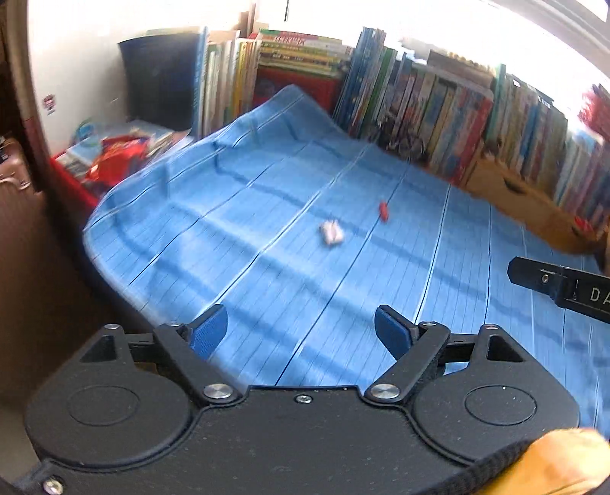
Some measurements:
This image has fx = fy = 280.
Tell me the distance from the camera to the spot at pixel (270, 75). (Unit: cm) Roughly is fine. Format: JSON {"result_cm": 63}
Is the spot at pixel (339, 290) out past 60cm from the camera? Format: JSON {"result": false}
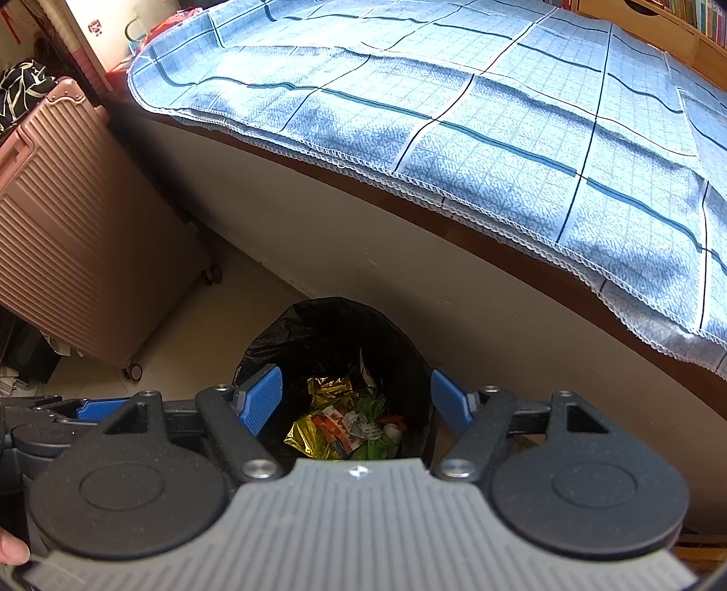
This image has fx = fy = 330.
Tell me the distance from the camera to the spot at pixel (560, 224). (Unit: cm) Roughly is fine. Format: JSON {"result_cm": 16}
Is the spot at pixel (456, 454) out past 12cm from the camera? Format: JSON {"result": false}
